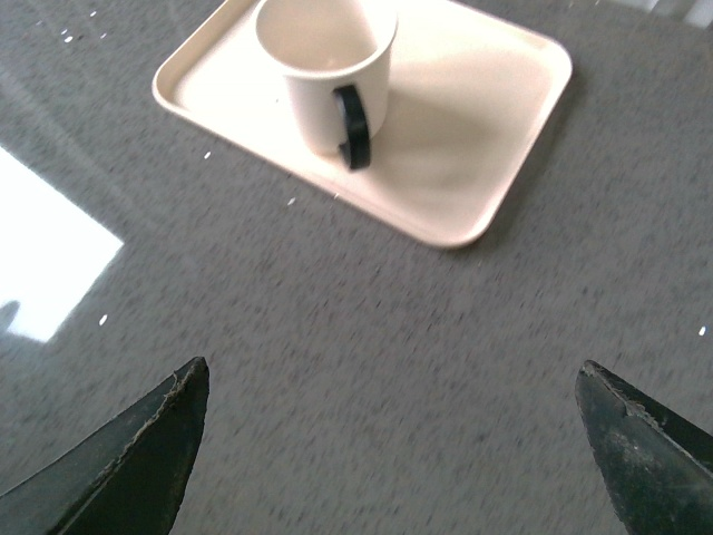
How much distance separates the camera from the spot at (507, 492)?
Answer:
26.0 cm
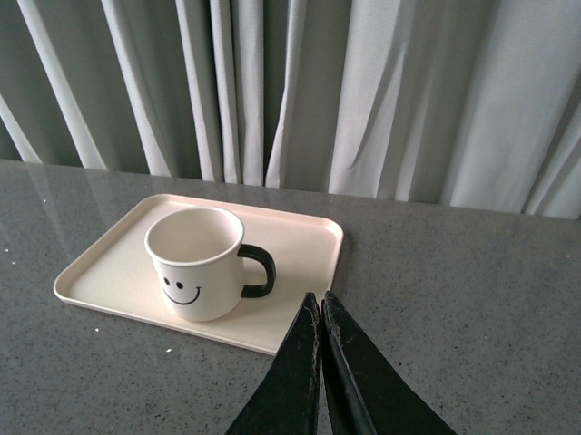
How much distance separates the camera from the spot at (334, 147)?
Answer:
55.0 cm
